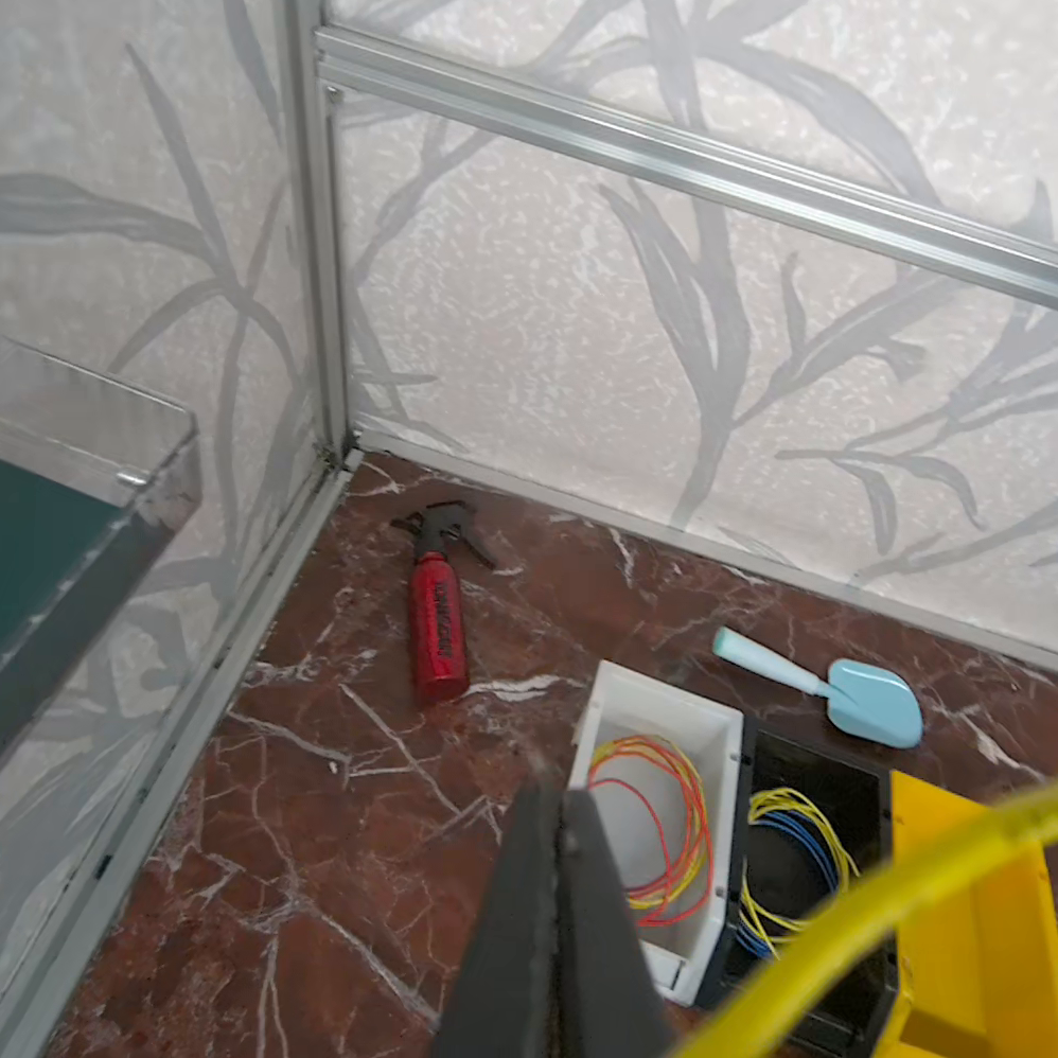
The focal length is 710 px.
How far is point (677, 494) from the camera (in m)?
0.765
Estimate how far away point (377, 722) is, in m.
0.596
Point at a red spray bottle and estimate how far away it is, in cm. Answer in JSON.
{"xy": [438, 525], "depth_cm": 69.3}
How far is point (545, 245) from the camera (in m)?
0.600
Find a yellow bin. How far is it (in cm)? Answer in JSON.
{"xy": [982, 1006], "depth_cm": 54.3}
